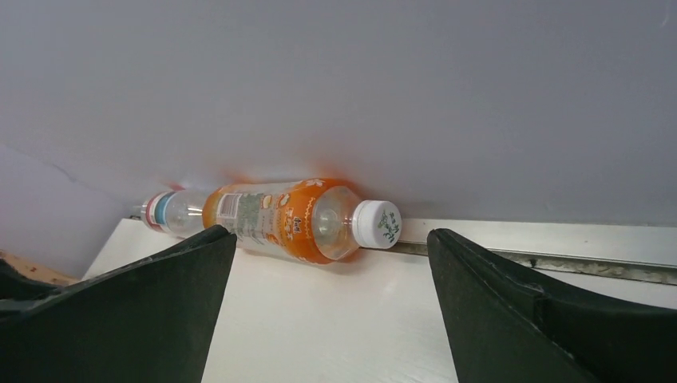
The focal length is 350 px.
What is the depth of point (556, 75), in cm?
11.8
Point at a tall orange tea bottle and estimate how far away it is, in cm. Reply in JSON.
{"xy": [304, 219], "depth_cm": 22.1}
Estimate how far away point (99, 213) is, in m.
0.755
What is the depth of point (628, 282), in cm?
14.8
